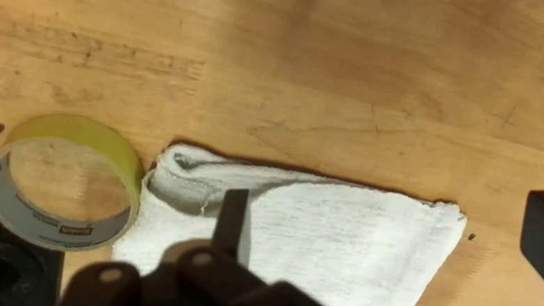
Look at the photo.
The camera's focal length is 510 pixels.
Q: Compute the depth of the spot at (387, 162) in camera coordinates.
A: ~30.5 cm.
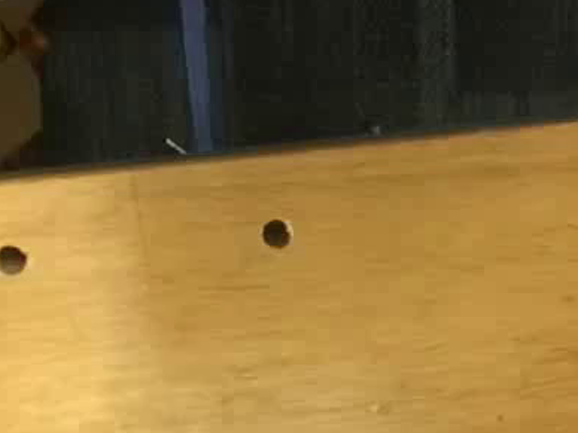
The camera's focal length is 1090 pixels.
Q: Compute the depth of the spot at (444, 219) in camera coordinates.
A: ~35.5 cm.
